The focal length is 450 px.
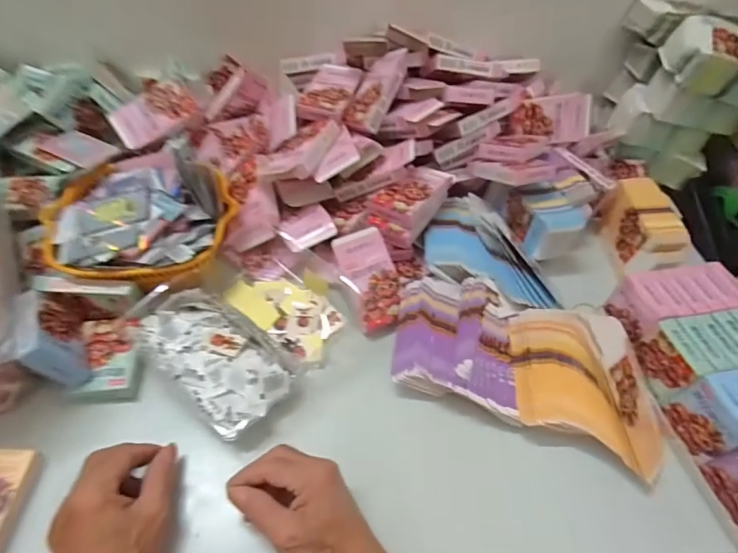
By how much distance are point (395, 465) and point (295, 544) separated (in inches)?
7.97

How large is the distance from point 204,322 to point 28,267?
0.267 meters

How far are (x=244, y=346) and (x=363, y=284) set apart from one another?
15.6cm

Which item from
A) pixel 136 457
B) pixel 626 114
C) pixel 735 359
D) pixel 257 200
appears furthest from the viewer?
pixel 626 114

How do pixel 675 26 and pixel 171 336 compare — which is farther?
pixel 675 26

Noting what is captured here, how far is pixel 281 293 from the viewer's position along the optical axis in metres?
0.550

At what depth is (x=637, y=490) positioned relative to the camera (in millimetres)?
462

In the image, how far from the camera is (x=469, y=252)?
0.594m

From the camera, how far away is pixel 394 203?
22.54 inches

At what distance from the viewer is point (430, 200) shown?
0.580 metres

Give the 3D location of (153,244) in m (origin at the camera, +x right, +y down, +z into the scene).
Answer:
(-0.246, -0.036, 0.508)

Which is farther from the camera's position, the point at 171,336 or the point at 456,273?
the point at 456,273

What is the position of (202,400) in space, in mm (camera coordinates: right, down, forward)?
(-164, 122, 439)

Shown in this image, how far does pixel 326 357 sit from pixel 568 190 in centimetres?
41.5

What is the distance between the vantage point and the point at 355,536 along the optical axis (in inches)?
14.20

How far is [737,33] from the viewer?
60.9 cm

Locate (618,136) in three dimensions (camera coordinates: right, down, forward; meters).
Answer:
(0.382, -0.214, 0.683)

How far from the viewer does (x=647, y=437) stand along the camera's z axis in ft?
1.514

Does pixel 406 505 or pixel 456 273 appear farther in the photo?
pixel 456 273

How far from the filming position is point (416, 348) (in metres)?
0.496

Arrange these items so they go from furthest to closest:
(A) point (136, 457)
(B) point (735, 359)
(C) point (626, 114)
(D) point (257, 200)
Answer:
(C) point (626, 114), (D) point (257, 200), (B) point (735, 359), (A) point (136, 457)

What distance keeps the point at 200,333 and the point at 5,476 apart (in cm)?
20.7

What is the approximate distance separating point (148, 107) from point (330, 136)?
301 mm
